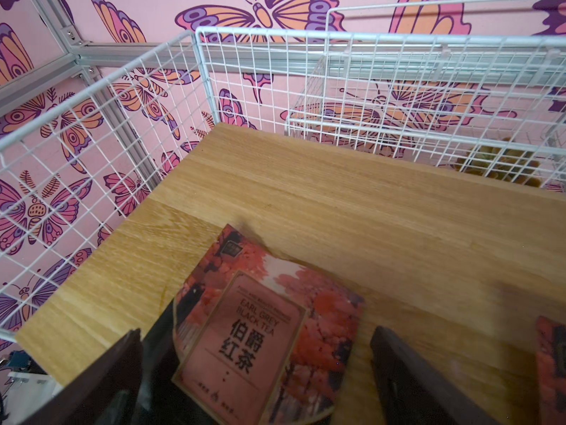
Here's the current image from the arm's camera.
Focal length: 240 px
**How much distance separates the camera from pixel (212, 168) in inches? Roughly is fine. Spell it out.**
Seven inches.

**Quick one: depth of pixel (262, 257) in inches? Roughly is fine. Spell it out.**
Five inches.

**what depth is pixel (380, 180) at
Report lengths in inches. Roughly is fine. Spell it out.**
Six inches.

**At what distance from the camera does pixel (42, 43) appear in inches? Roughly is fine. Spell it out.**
Sixteen inches.

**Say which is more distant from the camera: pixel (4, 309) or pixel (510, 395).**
Pixel (4, 309).

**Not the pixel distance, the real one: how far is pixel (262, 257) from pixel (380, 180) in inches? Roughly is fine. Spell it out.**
Four inches.

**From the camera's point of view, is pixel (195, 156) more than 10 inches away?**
No.

